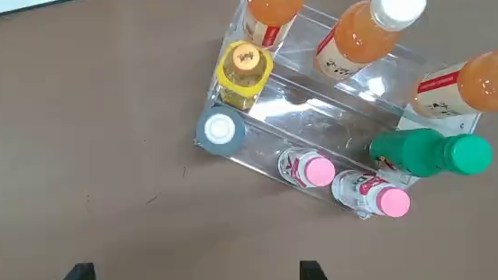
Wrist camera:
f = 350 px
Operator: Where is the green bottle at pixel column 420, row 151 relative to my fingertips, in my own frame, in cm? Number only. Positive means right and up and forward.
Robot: 26.0, 1.0, 28.5
